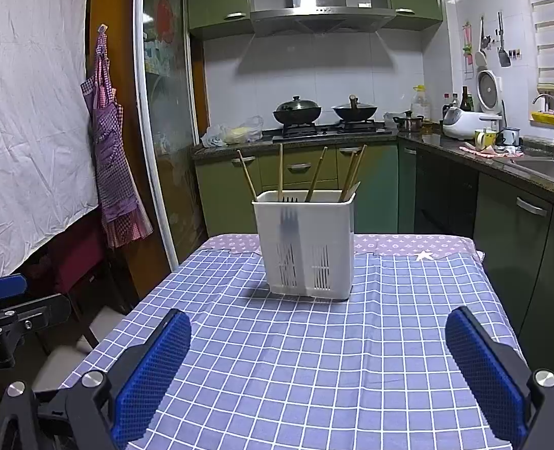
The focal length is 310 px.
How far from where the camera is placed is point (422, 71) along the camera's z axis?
210.3cm

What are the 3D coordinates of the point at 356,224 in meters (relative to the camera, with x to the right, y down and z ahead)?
(0.523, -0.005, 2.026)

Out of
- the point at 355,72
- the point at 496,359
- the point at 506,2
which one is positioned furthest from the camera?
the point at 355,72

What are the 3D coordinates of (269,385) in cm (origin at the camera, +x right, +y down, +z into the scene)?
(-1.3, 18.4, 33.0)

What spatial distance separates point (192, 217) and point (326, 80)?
4.563 ft

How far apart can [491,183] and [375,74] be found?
5.278 ft

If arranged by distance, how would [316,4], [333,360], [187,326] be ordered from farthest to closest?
1. [316,4]
2. [333,360]
3. [187,326]

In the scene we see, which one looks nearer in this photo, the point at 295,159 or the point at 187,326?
the point at 187,326

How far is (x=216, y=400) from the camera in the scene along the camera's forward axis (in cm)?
31.3

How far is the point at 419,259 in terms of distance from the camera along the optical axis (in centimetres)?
54.6

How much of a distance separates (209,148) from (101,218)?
0.844 meters

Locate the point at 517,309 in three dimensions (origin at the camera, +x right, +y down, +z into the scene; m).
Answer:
(0.784, 0.284, 0.784)

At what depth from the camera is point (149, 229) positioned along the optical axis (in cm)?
145.8

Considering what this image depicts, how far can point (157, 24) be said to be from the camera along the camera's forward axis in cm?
133.0

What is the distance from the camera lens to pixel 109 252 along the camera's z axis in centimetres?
152.6

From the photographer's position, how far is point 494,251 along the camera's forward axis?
0.925m

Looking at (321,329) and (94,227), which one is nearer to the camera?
(321,329)

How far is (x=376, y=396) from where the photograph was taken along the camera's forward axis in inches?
11.37

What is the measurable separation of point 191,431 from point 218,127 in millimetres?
1975

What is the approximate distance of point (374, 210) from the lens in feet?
6.511

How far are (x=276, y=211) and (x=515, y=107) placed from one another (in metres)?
1.619

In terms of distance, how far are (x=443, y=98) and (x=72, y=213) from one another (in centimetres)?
234.9

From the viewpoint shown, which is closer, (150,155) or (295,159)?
(150,155)
